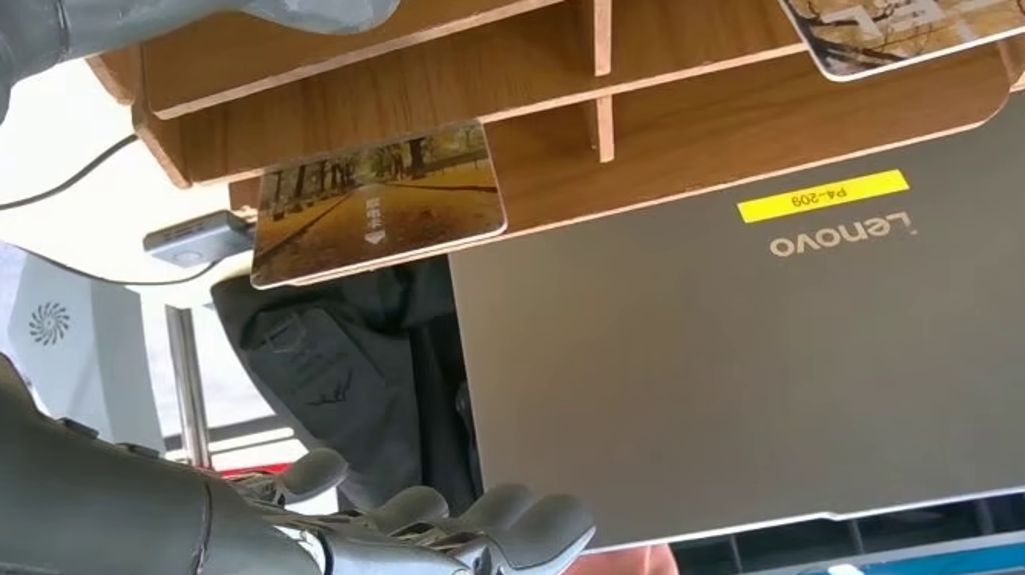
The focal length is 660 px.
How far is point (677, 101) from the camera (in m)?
0.17
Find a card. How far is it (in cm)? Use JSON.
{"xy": [365, 209], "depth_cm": 14.3}
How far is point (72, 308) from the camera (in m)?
1.34
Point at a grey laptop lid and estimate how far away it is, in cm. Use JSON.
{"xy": [726, 385], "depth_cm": 28.1}
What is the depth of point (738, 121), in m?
0.17
